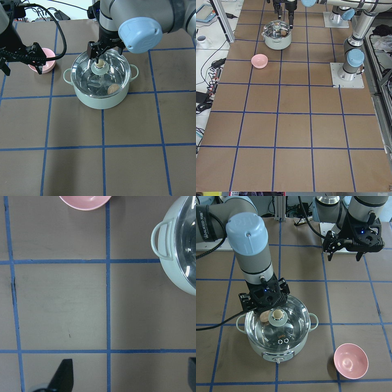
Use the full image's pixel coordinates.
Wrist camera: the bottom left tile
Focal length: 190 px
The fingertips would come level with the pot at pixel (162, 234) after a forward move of 23.1 cm.
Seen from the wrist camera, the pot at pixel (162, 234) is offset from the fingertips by 8.3 cm right.
